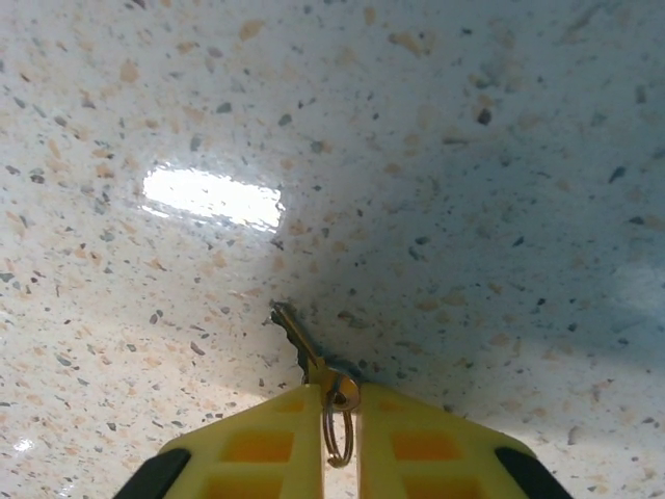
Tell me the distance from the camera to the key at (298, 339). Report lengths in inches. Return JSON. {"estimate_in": 3.3}
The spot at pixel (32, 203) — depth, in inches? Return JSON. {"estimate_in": 3.1}
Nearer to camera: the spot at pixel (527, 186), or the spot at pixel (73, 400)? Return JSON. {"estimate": "spot at pixel (527, 186)"}
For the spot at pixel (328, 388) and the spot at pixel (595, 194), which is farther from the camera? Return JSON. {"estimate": "spot at pixel (328, 388)"}
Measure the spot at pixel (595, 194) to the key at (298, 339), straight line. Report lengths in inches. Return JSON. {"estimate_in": 2.3}
